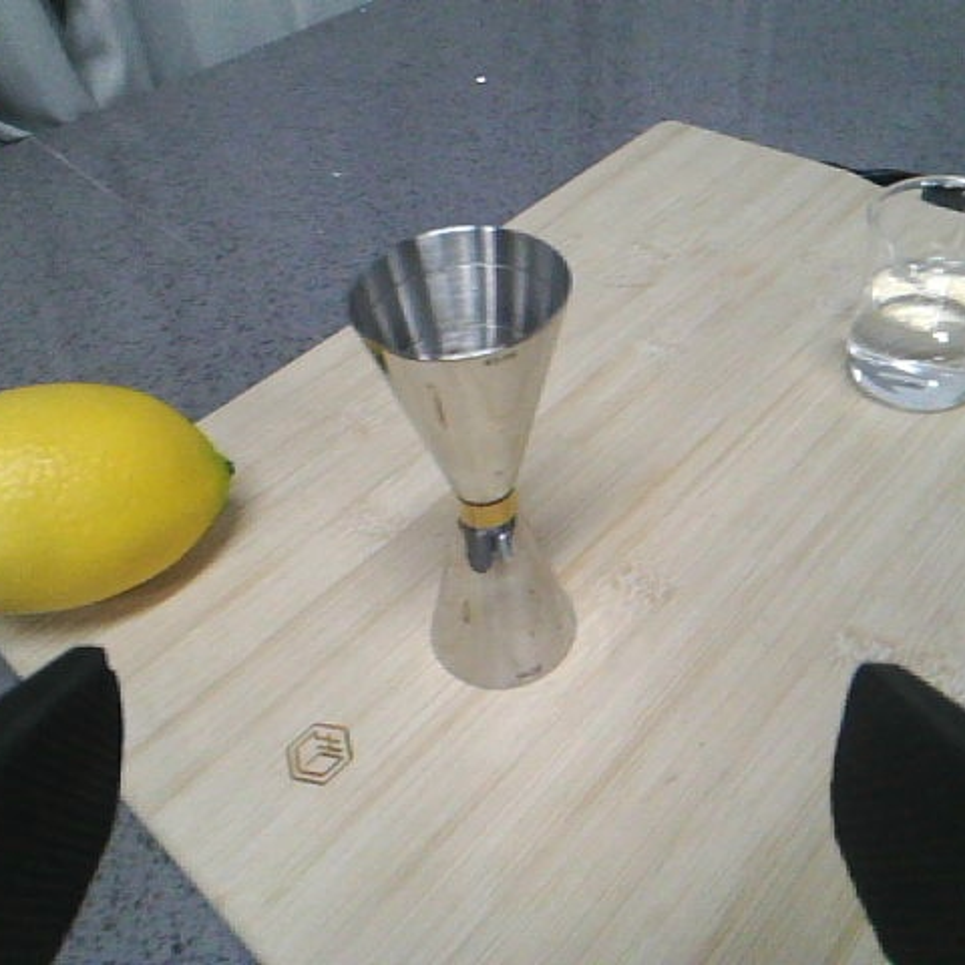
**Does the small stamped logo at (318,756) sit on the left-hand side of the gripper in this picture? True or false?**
True

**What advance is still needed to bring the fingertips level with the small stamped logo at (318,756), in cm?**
11.5

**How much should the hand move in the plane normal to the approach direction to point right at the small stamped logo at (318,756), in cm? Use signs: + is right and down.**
(-4.2, 9.4)

